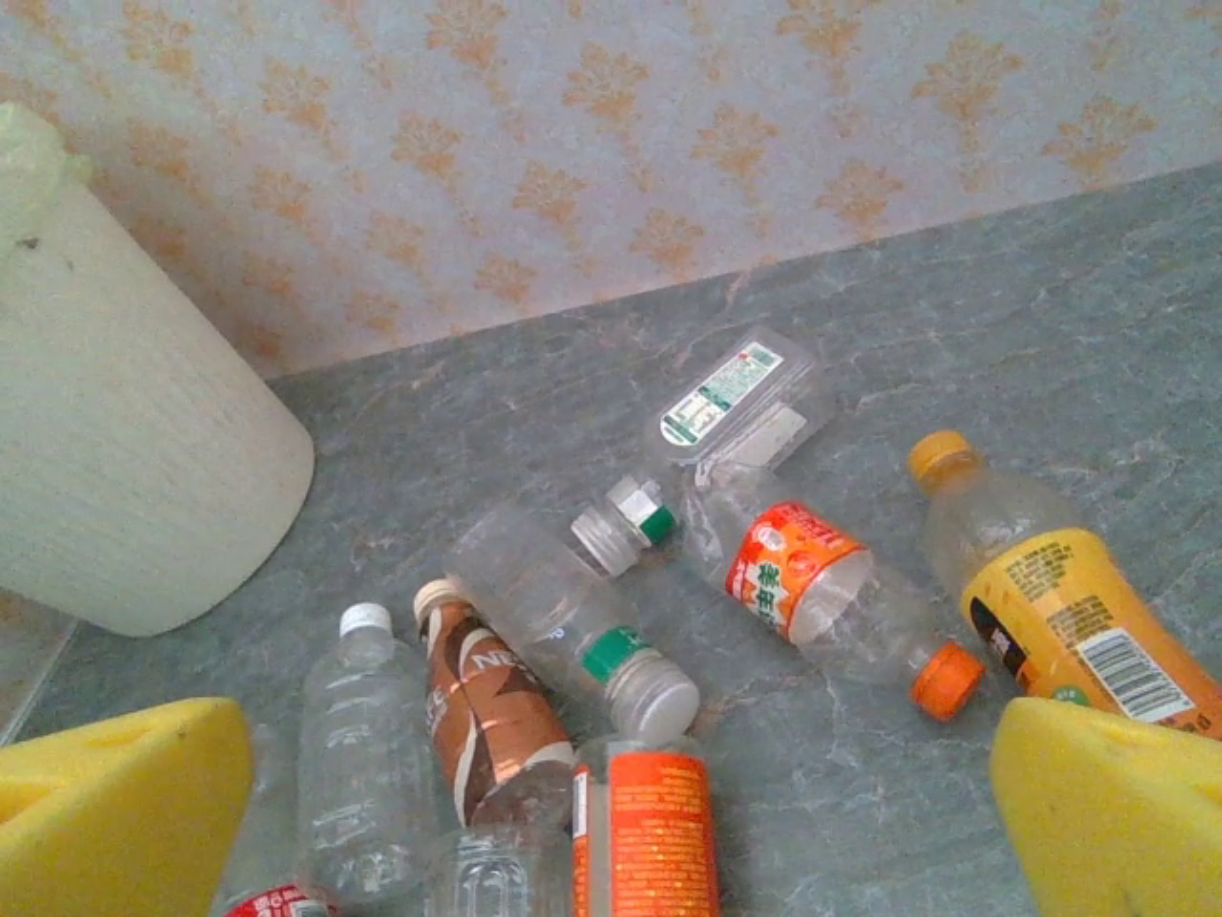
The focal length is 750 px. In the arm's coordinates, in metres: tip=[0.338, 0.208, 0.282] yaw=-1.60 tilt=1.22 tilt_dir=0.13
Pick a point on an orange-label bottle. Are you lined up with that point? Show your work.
Orange-label bottle: at (644, 841)
Where the gripper would land if lowered straight down: below the image
Gap right in the image ≈ -0.076 m
Gap up in the image ≈ 0.044 m
Image right, in the arm's axes = (cos(yaw), sin(yaw)) = (cos(-1.60), sin(-1.60)) = (-0.029, -1.000)
Image up, in the arm's axes = (-sin(yaw), cos(yaw)) = (1.000, -0.029)
Move = gap right × image right + gap up × image up = -0.076 × (-0.029, -1.000) + 0.044 × (1.000, -0.029) = (0.046, 0.075) m
Goal = tip + move = (0.338, 0.208) + (0.046, 0.075) = (0.384, 0.283) m
Distance to move = √(0.046² + 0.075²) = 0.088 m
Lined up (within 0.02 m)? 0.088 ≥ 0.02, so no
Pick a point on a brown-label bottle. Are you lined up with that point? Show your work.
Brown-label bottle: at (487, 707)
Where the gripper would land if lowered straight down: below the image
Gap right in the image ≈ -0.151 m
Gap up in the image ≈ 0.108 m
Image right, in the arm's axes = (cos(yaw), sin(yaw)) = (cos(-1.60), sin(-1.60)) = (-0.029, -1.000)
Image up, in the arm's axes = (-sin(yaw), cos(yaw)) = (1.000, -0.029)
Move = gap right × image right + gap up × image up = -0.151 × (-0.029, -1.000) + 0.108 × (1.000, -0.029) = (0.112, 0.148) m
Goal = tip + move = (0.338, 0.208) + (0.112, 0.148) = (0.450, 0.356) m
Distance to move = √(0.112² + 0.148²) = 0.186 m
Lined up (within 0.02 m)? 0.186 ≥ 0.02, so no
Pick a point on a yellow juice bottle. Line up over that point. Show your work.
Yellow juice bottle: at (1051, 593)
Where the gripper would land if lowered straight down: below the image
Gap right in the image ≈ 0.092 m
Gap up in the image ≈ 0.113 m
Image right, in the arm's axes = (cos(yaw), sin(yaw)) = (cos(-1.60), sin(-1.60)) = (-0.029, -1.000)
Image up, in the arm's axes = (-sin(yaw), cos(yaw)) = (1.000, -0.029)
Move = gap right × image right + gap up × image up = 0.092 × (-0.029, -1.000) + 0.113 × (1.000, -0.029) = (0.110, -0.095) m
Goal = tip + move = (0.338, 0.208) + (0.110, -0.095) = (0.448, 0.113) m
Distance to move = √(0.110² + (-0.095)²) = 0.145 m
Lined up before the move (within 0.02 m)? 0.145 ≥ 0.02, so no
